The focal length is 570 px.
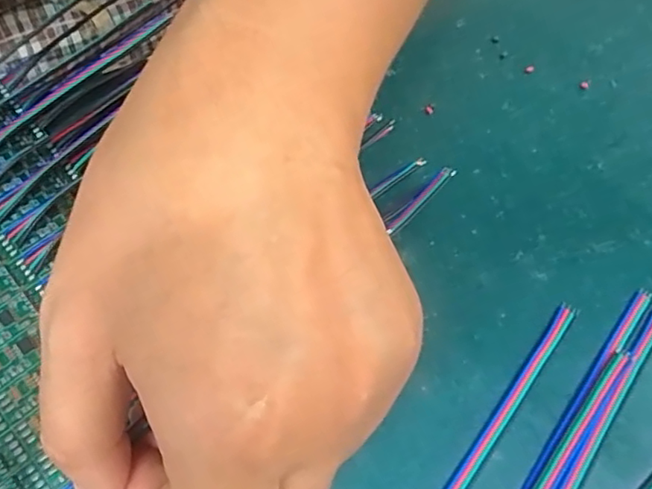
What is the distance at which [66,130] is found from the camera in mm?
208

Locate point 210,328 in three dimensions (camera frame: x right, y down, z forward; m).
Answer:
(-0.022, 0.016, 0.104)

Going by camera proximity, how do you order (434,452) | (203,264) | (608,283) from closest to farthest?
1. (203,264)
2. (434,452)
3. (608,283)

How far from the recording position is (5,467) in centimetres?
15.7

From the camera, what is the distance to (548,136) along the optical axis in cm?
22.9

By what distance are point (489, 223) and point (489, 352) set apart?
0.049 metres

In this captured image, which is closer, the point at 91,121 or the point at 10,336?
the point at 10,336

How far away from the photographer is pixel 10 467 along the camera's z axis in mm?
157

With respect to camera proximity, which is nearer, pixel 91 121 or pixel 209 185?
pixel 209 185

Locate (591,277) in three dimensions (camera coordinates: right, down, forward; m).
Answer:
(0.091, 0.012, 0.203)

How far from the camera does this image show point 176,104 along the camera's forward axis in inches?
4.71

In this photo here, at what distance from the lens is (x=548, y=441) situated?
0.576ft

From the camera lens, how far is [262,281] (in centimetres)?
11.1

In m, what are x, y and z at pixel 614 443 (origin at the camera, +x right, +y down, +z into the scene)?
(0.088, 0.061, 0.177)

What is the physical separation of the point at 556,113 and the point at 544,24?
0.152ft

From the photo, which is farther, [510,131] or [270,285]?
[510,131]

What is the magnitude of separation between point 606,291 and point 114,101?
7.41 inches

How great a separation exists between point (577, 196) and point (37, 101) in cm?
20.4

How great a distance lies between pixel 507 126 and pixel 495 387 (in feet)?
0.340

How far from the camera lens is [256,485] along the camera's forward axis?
0.108 metres

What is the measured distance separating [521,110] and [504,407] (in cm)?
11.7

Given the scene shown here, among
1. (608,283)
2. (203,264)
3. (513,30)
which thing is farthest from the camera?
(513,30)

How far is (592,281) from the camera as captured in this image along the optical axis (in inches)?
7.95
